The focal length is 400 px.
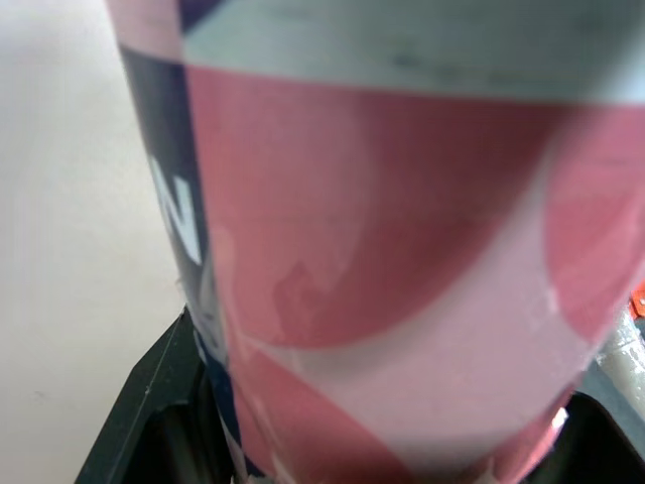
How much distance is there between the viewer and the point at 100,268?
0.390 feet

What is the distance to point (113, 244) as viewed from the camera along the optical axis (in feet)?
0.402

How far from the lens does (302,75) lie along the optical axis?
5.2cm

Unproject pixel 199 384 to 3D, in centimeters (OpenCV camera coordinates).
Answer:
(-2.0, 2.3, 6.3)

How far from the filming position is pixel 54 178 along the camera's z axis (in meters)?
0.128

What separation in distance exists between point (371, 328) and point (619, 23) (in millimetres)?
68

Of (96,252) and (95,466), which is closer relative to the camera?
(95,466)

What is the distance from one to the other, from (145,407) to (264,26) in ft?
0.191

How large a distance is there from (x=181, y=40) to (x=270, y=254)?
0.041 m

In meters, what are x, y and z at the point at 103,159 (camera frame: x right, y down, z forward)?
(-0.075, -0.027, 0.134)

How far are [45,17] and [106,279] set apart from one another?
0.113 metres

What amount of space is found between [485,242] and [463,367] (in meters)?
0.017

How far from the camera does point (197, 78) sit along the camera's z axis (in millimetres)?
57

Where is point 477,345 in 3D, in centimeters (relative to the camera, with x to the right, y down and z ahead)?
(2.0, 1.4, 5.2)

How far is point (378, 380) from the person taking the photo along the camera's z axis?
5.1 centimetres

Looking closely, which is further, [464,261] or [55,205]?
[55,205]

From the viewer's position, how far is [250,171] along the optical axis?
0.174 ft

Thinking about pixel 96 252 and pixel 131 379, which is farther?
pixel 96 252

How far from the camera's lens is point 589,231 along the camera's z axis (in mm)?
61

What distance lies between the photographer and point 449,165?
51 millimetres

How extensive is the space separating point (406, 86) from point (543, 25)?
0.070ft
